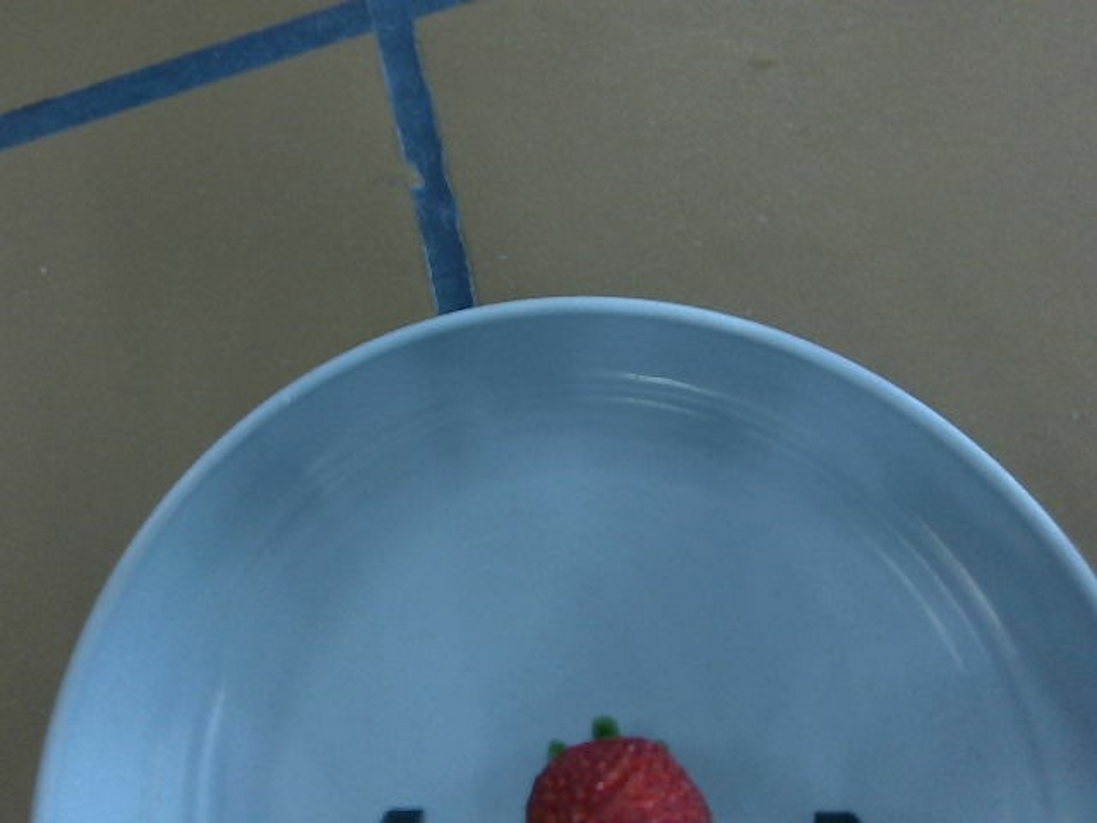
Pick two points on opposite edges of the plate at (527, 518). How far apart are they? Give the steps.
Actual size: about 17.1 cm
Edges: (122, 560), (1080, 560)
Size in the image = 1080 - 122 = 958 px
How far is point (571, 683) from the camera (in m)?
0.152
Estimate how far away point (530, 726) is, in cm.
15.2
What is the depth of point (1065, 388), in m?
0.154
